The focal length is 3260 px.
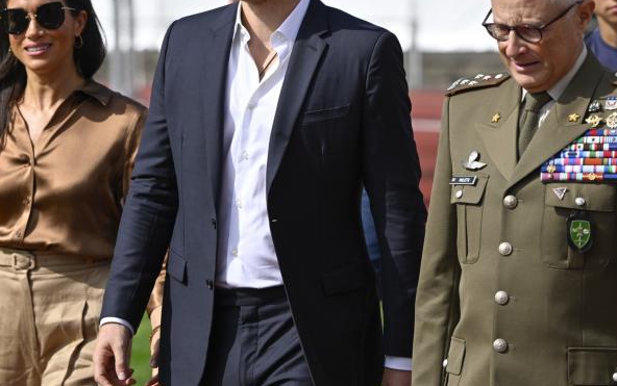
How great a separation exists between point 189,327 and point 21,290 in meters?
1.53

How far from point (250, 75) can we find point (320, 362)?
31.9 inches

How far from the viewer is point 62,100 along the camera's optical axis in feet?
32.9

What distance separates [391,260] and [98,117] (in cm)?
208

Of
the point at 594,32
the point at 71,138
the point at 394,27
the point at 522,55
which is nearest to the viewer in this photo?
the point at 522,55

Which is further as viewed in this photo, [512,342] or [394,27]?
[394,27]

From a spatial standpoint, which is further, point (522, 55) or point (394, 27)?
point (394, 27)

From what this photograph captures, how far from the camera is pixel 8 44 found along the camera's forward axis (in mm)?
10288

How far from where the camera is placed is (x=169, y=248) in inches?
341

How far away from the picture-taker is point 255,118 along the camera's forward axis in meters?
8.20

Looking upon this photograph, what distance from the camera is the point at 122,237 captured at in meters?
8.64

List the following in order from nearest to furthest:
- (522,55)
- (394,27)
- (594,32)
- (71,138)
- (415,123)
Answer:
(522,55) < (71,138) < (594,32) < (415,123) < (394,27)

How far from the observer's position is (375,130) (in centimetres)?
816

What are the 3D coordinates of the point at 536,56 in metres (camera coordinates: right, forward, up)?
(0.51, 7.32, 0.31)

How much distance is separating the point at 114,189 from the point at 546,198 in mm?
2826

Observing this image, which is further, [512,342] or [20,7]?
[20,7]

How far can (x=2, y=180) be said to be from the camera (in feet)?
32.4

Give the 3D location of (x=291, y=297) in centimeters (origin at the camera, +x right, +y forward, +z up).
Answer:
(-4, 795, -25)

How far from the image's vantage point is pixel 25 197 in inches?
385

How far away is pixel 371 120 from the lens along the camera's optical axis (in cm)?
816

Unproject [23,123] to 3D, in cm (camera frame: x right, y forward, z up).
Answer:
(-88, 1005, 22)

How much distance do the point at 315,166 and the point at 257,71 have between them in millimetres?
373

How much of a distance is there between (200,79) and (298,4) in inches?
12.6
